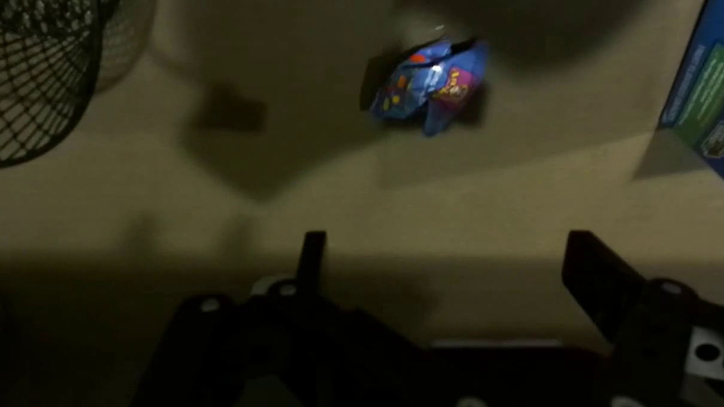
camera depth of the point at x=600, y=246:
141mm
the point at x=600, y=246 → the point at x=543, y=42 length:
182mm
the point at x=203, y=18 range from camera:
258mm
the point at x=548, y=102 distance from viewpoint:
303mm
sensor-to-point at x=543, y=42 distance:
276mm
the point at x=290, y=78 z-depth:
284mm
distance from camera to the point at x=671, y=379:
76mm
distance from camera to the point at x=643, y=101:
306mm
